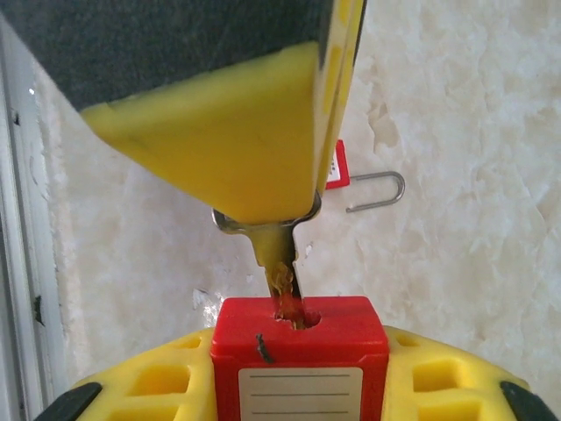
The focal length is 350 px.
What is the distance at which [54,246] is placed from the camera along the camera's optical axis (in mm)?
252

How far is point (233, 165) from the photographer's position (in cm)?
5.2

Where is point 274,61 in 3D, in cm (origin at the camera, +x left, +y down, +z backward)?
(0.1, -1.7, -3.8)

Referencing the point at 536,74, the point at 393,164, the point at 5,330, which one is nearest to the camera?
the point at 5,330

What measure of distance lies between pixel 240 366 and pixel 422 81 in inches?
12.73

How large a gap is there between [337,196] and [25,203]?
0.789ft

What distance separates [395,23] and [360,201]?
0.550ft

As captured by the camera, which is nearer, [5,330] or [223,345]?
[223,345]

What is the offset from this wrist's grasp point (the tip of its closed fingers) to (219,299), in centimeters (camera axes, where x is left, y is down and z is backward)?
(5.0, 3.3, -18.4)

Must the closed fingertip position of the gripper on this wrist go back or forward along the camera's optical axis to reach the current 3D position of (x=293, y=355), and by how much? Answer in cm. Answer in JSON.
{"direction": "back", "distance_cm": 2.2}

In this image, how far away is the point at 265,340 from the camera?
72mm

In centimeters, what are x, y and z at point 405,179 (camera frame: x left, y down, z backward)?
(-11.4, -3.2, -31.3)

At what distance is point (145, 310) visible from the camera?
265 mm

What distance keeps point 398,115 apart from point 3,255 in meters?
0.33

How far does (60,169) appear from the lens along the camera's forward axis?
0.832 feet

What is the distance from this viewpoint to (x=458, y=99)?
32.6cm

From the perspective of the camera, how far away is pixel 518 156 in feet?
1.11

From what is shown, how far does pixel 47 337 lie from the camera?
25.0cm

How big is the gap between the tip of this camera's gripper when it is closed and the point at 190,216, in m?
0.20

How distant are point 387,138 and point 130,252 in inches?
9.34

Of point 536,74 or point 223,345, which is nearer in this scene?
point 223,345

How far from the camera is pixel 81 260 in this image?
0.840 ft

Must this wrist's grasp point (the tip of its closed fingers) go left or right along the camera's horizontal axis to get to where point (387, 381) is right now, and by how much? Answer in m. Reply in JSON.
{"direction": "right", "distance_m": 0.019}

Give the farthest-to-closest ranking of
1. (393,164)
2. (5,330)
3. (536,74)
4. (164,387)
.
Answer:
(536,74) → (393,164) → (5,330) → (164,387)

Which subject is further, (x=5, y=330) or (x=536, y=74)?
(x=536, y=74)

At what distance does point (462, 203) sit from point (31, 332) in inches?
14.75

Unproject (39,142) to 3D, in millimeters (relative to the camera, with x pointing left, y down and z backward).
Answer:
(177, -53, -251)
